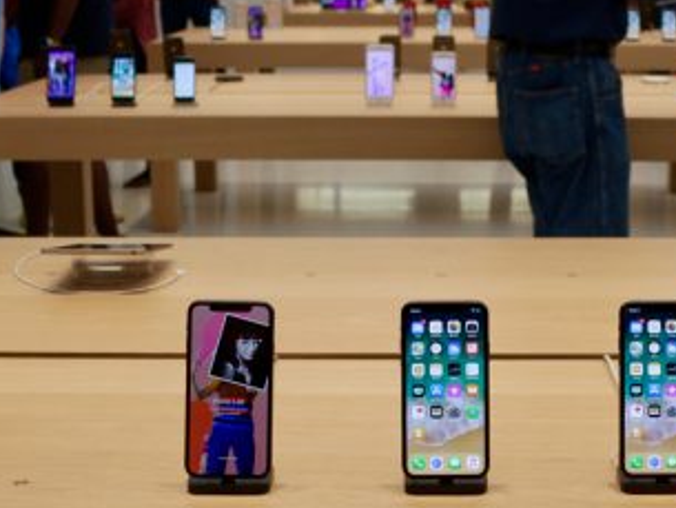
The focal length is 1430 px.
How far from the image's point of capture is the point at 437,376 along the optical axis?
135 centimetres

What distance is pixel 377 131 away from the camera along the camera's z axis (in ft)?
13.0

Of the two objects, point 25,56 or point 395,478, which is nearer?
point 395,478

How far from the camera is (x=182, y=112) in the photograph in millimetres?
4007

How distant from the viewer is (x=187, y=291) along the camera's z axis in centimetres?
207

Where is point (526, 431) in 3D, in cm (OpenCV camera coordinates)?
(20, 19, 150)

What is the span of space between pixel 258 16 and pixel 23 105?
2.91m

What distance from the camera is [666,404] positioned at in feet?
4.41

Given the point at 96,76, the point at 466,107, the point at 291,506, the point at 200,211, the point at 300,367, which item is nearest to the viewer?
the point at 291,506

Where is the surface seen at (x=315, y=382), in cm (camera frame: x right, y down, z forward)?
(-3, 15, 167)

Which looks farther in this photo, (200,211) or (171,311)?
(200,211)

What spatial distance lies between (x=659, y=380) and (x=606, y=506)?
14 cm

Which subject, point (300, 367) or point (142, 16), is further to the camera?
point (142, 16)

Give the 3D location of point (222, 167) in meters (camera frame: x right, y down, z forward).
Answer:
(-0.61, -0.46, 7.62)

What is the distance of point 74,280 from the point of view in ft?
7.06

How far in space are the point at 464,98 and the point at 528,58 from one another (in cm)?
117

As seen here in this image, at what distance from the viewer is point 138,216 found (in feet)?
20.6

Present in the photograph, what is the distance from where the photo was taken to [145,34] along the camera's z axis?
287 inches

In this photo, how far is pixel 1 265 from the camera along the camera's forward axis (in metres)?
2.27

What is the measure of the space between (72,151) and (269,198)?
2794 mm

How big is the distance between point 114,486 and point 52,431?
18cm

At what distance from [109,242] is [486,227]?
13.1ft

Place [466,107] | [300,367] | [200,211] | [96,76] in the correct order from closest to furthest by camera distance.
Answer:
[300,367] → [466,107] → [96,76] → [200,211]
